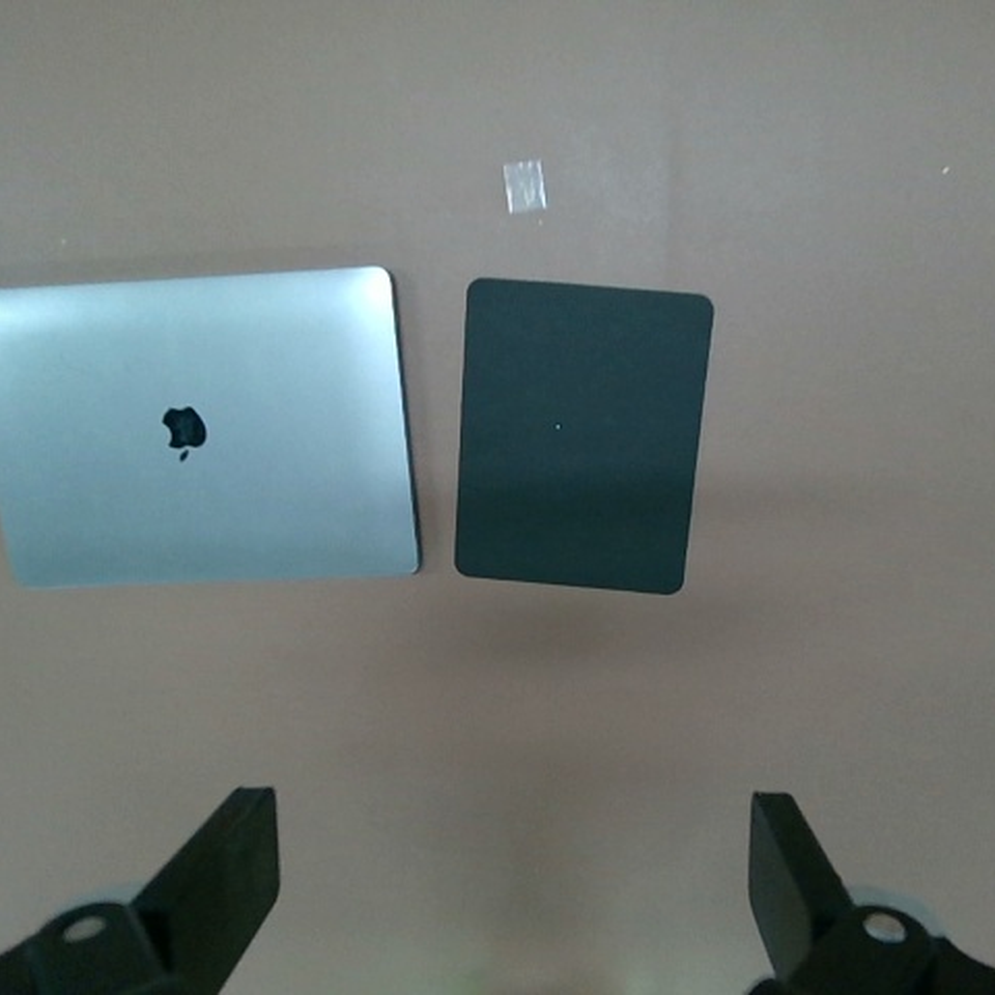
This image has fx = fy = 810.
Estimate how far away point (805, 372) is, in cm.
53.1
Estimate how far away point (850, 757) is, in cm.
59.4
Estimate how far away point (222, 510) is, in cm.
56.2
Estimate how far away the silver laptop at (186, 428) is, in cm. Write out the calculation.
Physical size: about 20.7 cm
Edge pixels: (178, 281), (195, 579)
Size in pixels = sqrt((195 - 178)^2 + (579 - 281)^2) = 298 px
Depth = focal length * physical size / size in pixels = 810 * 20.7 / 298 = 56.3 cm
